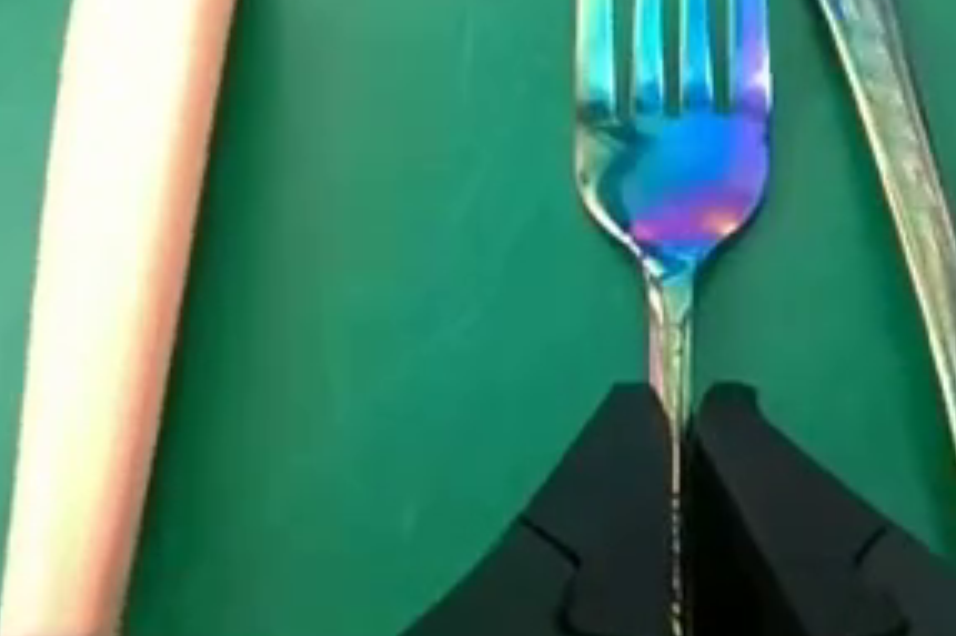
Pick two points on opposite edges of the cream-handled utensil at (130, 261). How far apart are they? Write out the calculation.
Real span ≈ 1.7 cm
Edges: (41, 245), (188, 272)
Span in the image = sqrt((188 - 41)^2 + (272 - 245)^2) = 149 px
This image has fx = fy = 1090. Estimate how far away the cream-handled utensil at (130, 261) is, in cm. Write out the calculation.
Depth = focal length * real span / span in the image = 1090 * 1.7 / 149 = 12.4 cm
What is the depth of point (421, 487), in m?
0.12
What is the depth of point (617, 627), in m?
0.06
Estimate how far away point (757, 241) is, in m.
0.13
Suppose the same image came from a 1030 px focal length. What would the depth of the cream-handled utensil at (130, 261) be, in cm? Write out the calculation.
Depth = focal length * real span / span in the image = 1030 * 1.7 / 149 = 11.8 cm
